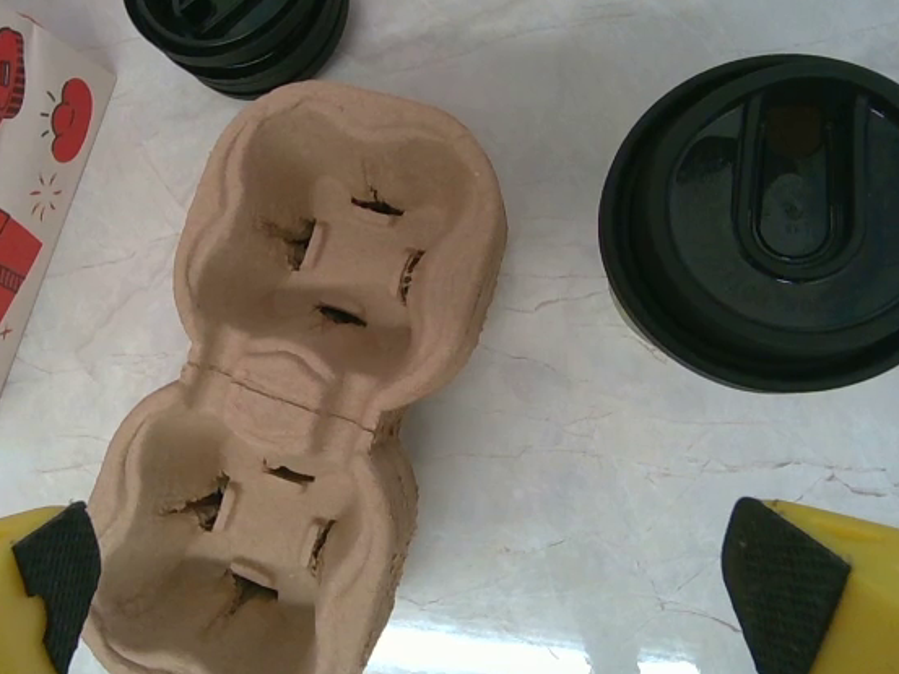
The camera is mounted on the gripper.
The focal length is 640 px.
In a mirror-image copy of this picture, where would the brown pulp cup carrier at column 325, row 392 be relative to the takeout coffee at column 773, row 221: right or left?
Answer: right
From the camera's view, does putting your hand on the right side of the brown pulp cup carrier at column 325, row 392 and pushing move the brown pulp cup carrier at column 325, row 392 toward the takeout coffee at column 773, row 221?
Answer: no
